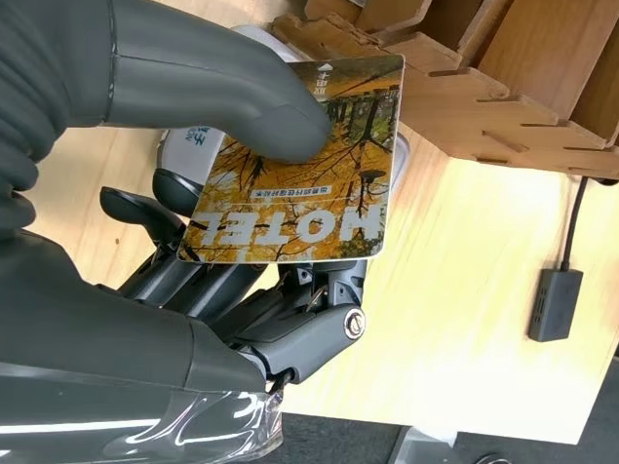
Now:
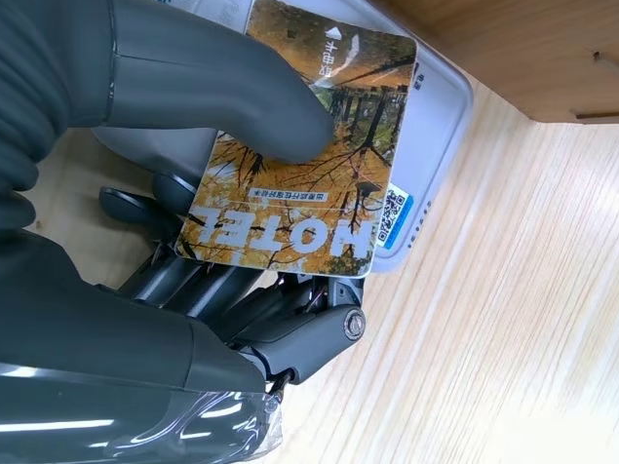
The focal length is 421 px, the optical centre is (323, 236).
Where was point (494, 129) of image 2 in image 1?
[422, 162]
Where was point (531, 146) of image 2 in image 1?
[447, 173]
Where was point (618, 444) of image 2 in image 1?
[509, 389]
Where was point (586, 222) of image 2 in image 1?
[485, 226]
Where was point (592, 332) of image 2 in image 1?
[490, 307]
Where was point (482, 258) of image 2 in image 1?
[413, 255]
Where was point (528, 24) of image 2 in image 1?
[444, 110]
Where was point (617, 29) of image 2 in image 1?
[493, 123]
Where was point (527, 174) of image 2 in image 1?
[444, 193]
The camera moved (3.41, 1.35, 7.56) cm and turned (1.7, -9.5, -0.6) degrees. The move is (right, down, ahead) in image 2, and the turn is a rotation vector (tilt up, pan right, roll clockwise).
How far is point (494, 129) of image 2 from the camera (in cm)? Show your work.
Match in image 1: (422, 162)
Lens distortion: small
Without the rotation = (422, 162) rotated by (-1.7, 9.5, 0.6) degrees = (499, 173)
Disparity in y = 173 - 129 = 44 px
Pixels from centre = 173 - 236 = -63 px
Depth = (focal length × move down - pixels from centre × move ahead) / disparity = (421 × 1.35 - (-63) × 7.56) / 44 = (568.35 - (-476.28)) / 44 = 1044.63 / 44 = 23.7 cm
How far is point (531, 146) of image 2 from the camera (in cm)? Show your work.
Match in image 1: (447, 173)
Lens distortion: small
Without the rotation = (447, 173) rotated by (-1.7, 9.5, 0.6) degrees = (527, 184)
Disparity in y = 184 - 146 = 38 px
Pixels from centre = 184 - 236 = -52 px
Depth = (focal length × move down - pixels from centre × move ahead) / disparity = (421 × 1.35 - (-52) × 7.56) / 38 = (568.35 - (-393.12)) / 38 = 961.47 / 38 = 25.3 cm
